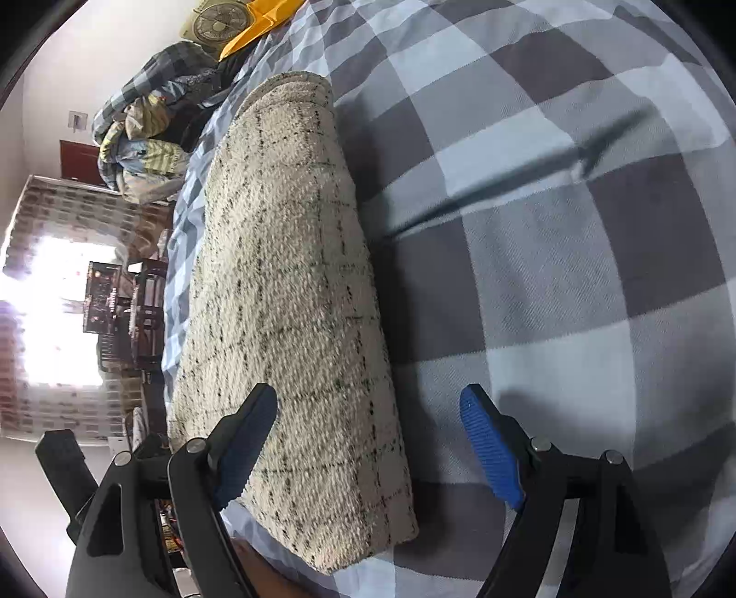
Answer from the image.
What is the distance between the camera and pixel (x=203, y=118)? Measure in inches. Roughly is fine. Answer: Depth: 25 in.
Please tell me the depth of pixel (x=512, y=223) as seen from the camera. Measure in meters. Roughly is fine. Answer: Maybe 0.09 m.
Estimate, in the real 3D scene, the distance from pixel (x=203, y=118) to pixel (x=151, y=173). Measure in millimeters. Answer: That's roughly 802 mm.
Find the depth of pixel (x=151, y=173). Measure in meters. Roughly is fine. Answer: It's roughly 1.08 m from the lens.
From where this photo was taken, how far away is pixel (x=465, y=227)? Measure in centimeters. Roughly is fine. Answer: 11 cm, roughly.
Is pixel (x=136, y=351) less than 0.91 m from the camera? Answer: nope
